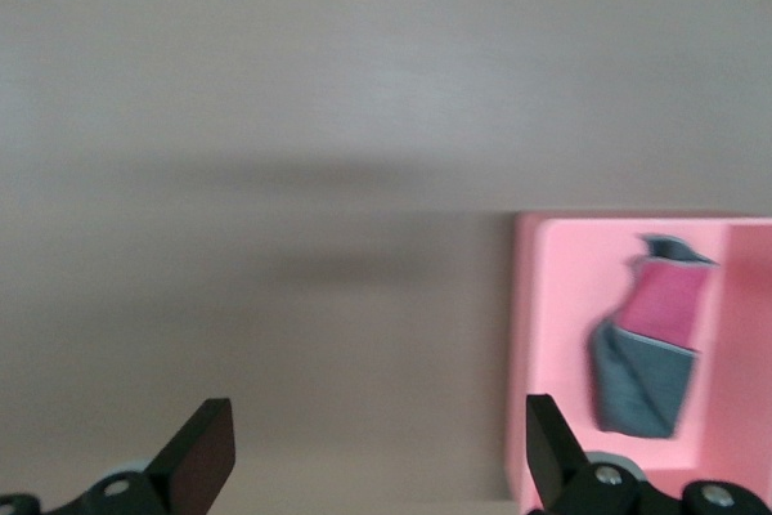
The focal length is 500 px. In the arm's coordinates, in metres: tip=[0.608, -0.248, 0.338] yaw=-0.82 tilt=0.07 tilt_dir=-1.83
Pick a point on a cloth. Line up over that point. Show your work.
Cloth: at (651, 349)
Spot straight below the gripper: (388, 223)
Offset right in the picture ≈ 0.262 m
Offset up in the picture ≈ -0.125 m
Picture right, in the arm's axes = (cos(yaw), sin(yaw)) = (cos(-0.82), sin(-0.82)) = (0.682, -0.731)
Picture up, in the arm's axes = (-sin(yaw), cos(yaw)) = (0.731, 0.682)
Move = offset right × picture right + offset up × picture up = 0.262 × (0.682, -0.731) + (-0.125) × (0.731, 0.682) = (0.087, -0.277) m
New position = tip + move = (0.608, -0.248) + (0.087, -0.277) = (0.695, -0.525) m
Length of the move = √(0.087² + (-0.277)²) = 0.290 m
Already lined up (within 0.02 m)? 0.290 ≥ 0.02, so no
